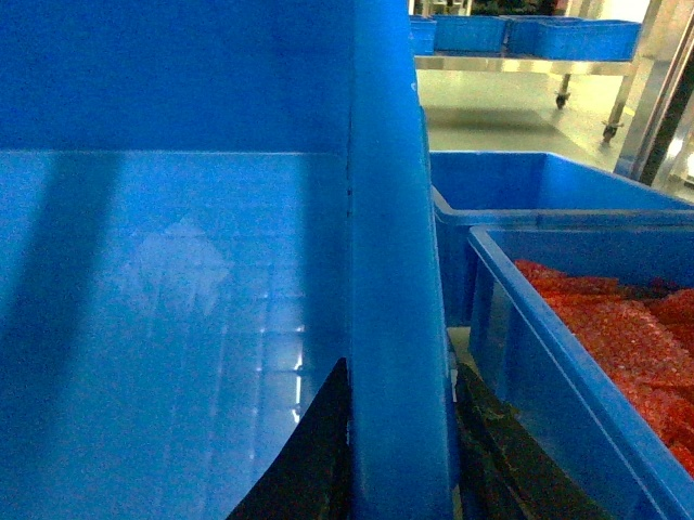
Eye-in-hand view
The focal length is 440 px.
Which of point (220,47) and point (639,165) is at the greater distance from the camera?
point (639,165)
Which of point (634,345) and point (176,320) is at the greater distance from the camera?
point (634,345)
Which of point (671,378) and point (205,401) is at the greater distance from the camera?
point (671,378)
